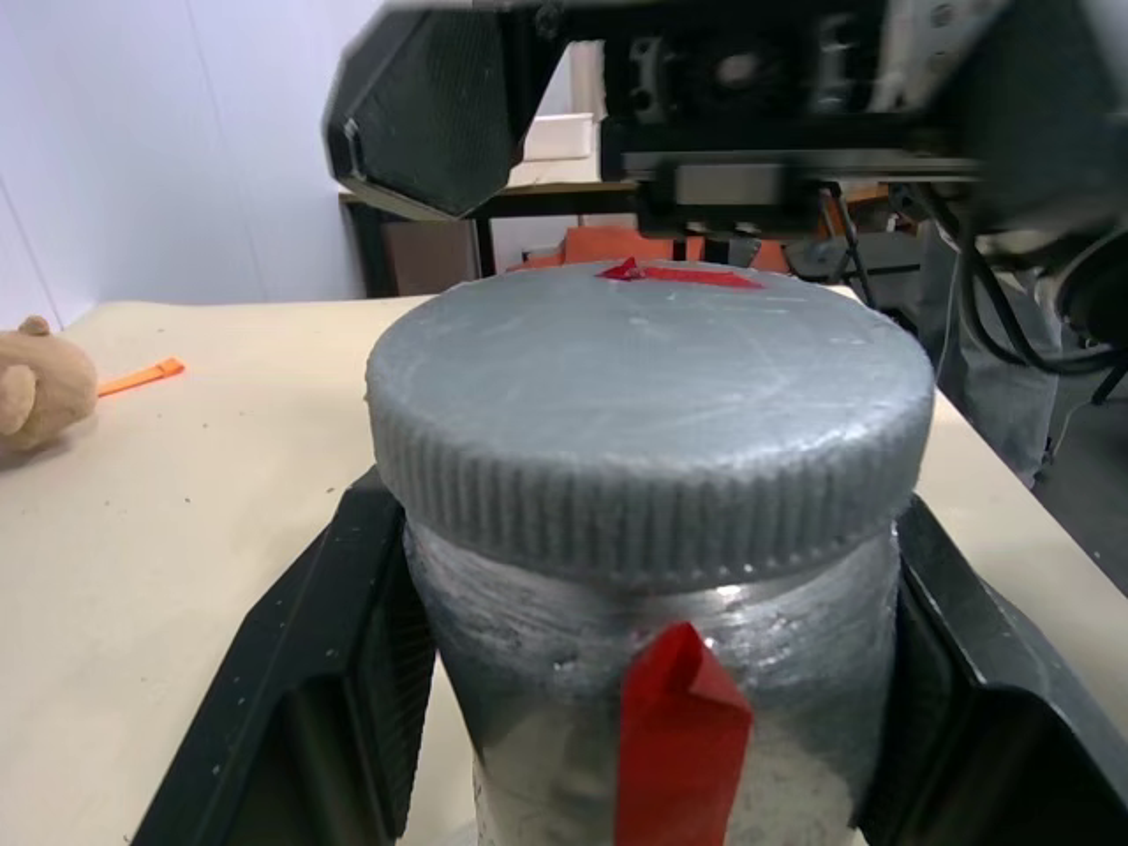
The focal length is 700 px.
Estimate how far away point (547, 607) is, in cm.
5.7
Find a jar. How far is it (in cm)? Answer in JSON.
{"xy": [577, 383], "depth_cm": 5.9}
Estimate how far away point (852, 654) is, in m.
0.060
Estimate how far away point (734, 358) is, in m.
0.061
